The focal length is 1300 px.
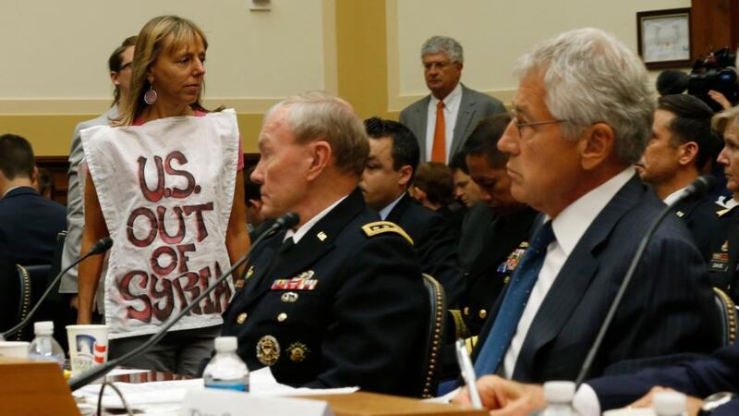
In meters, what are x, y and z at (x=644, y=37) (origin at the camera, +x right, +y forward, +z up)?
(1.65, 7.77, 1.02)

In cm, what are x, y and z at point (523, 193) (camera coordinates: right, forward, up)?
(29, 244, 3)

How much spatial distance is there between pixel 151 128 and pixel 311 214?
3.03ft

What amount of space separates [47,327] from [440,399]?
38.1 inches

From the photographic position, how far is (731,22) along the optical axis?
24.7 feet

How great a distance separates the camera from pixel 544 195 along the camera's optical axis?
2402 mm

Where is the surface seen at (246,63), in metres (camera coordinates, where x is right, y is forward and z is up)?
(-0.82, 8.63, 0.96)

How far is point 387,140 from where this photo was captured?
507 cm

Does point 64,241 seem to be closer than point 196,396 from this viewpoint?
No

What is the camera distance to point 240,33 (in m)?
8.63

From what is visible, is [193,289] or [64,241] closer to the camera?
[193,289]

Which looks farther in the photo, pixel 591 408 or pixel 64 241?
pixel 64 241

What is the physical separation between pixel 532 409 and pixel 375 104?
6865 mm

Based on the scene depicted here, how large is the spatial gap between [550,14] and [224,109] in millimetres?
4532

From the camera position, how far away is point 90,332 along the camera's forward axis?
2.73 meters

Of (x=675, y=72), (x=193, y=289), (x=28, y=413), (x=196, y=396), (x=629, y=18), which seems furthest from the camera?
(x=629, y=18)

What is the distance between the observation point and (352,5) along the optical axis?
29.1 ft

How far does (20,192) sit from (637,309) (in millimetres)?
3861

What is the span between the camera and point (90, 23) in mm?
8234

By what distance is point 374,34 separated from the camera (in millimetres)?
8797

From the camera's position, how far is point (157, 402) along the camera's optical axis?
235 cm

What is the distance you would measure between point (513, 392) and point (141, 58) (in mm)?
2114

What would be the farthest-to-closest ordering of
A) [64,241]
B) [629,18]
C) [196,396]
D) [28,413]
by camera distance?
[629,18] → [64,241] → [28,413] → [196,396]
